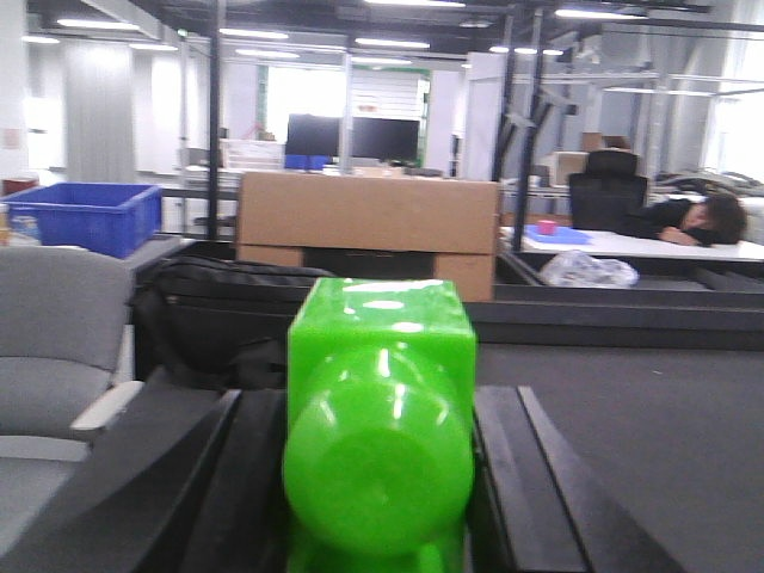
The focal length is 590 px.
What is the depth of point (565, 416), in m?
0.793
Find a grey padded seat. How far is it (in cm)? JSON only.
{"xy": [65, 297], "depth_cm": 126.6}
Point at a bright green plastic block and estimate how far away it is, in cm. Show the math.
Pixel: (377, 456)
Endpoints: (289, 424), (470, 429)
Size in pixels = sqrt((470 - 289)^2 + (429 - 424)^2) = 181 px
True size: about 2.7 cm
Depth = focal length * true size / size in pixels = 590 * 2.7 / 181 = 8.8 cm
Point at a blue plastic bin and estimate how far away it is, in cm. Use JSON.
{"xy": [104, 217], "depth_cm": 155.1}
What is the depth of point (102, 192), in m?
1.911
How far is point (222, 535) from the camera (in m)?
0.078
